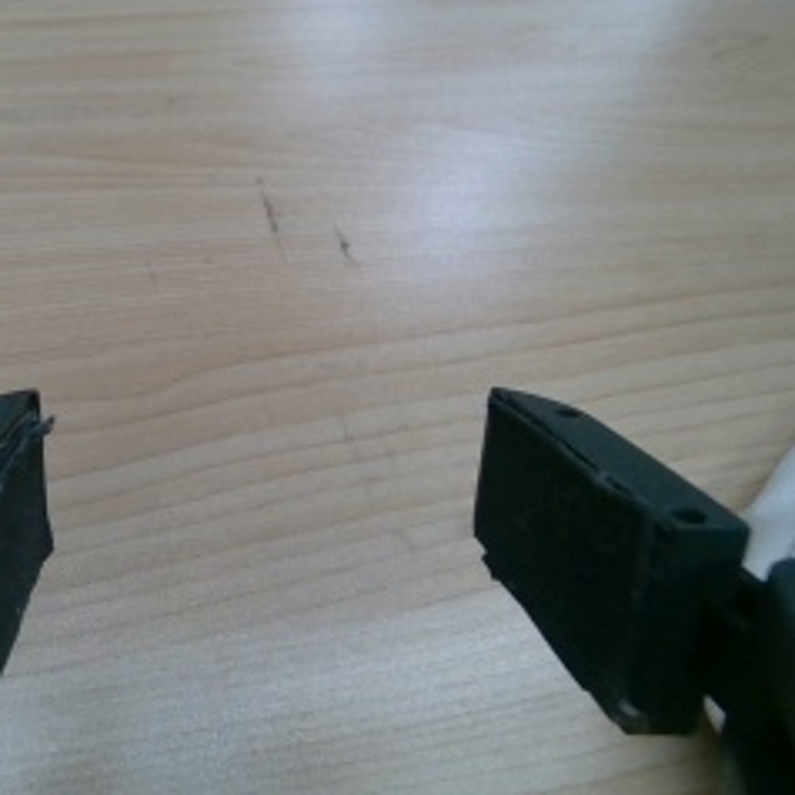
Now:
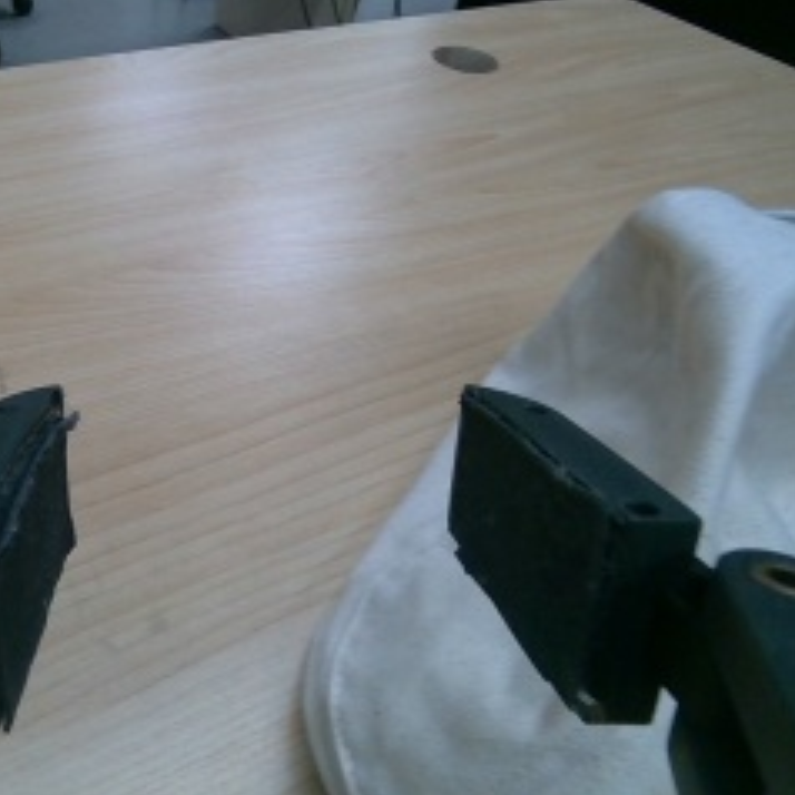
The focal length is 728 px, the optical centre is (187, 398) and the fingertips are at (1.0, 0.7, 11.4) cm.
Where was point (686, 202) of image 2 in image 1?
out of view
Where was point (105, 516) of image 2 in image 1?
[396, 387]
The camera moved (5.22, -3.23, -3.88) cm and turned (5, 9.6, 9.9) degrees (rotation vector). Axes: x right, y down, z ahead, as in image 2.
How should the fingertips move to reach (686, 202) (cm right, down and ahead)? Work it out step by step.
In image 1: out of view, so can't triangulate
Depth by eye ≈ 20.2 cm
Right of the camera ≈ 14.0 cm
Down from the camera ≈ -5.5 cm
From the fingertips = (right, down, depth) - fingertips = (14.0, -5.5, 20.2) - (1.0, 0.7, 11.4) = (13.0, -6.2, 8.8) cm
Would closing now pinch that exact spot? no
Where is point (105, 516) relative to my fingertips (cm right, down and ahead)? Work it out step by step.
In image 1: (396, 387)
Lens distortion: small
Without the rotation = (396, 387) rotated by (-5, -9.6, -9.9) degrees = (270, 425)
Shift in x = 270 - 105 = 165 px
Pixels from centre = 270 - 187 = 83 px
Depth = (focal length * move right - pixels from centre * move ahead) / shift = (728 * 5.22 - 83 * (-3.88)) / 165 = (3800.16 - (-322.04)) / 165 = 4122.2 / 165 = 25.0 cm
Right of the camera = (x - centre x) * depth / focal length = (105 - 187) * 25.0 / 728 = -2.8 cm
Down from the camera = (y - centre y) * depth / focal length = (516 - 398) * 25.0 / 728 = 4.1 cm
From the fingertips = (right, down, depth) - fingertips = (-2.8, 4.1, 25.0) - (1.0, 0.7, 11.4) = (-3.8, 3.4, 13.6) cm
Would closing now pinch that exact spot? no
